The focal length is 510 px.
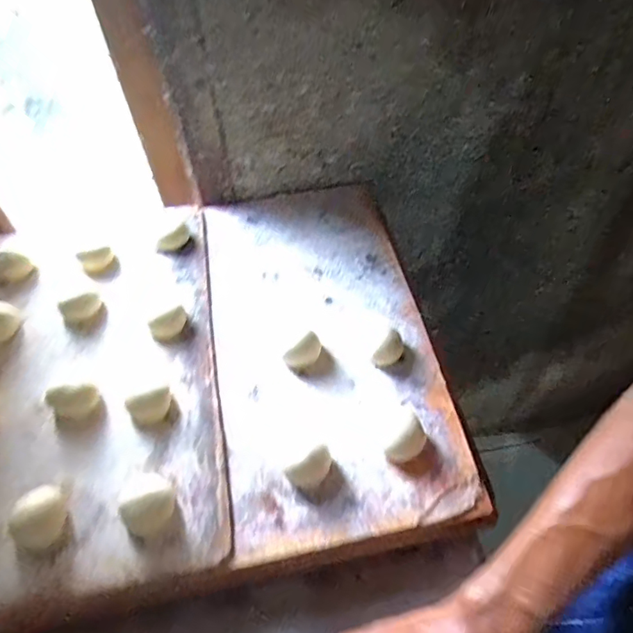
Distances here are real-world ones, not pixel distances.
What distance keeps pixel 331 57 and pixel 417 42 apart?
9.6 centimetres

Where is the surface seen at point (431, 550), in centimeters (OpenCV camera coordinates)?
(9.9, 20.1, 44.0)

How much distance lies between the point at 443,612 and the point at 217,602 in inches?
7.37

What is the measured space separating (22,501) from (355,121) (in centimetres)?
52.8

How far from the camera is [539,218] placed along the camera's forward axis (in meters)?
0.739

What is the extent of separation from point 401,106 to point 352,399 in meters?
0.369

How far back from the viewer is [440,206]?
2.416ft

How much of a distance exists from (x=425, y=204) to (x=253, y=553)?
0.523 m

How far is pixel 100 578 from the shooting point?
39.6 centimetres

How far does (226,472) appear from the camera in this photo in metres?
0.447

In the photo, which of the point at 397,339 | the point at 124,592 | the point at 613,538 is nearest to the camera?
the point at 613,538

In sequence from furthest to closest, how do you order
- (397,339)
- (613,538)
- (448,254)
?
(448,254), (397,339), (613,538)

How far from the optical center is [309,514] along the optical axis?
0.425 metres

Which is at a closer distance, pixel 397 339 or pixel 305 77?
pixel 397 339

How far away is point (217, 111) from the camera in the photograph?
57.5 cm

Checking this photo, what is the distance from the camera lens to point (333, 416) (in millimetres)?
477

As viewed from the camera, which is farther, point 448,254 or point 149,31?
point 448,254

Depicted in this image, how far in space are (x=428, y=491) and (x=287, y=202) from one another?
402 millimetres

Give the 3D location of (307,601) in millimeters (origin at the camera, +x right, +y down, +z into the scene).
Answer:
(-8, 240, 430)

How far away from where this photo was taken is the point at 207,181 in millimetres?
641

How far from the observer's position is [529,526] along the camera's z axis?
1.197 feet

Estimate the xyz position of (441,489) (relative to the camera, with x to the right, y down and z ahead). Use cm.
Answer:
(10.5, 14.6, 42.9)
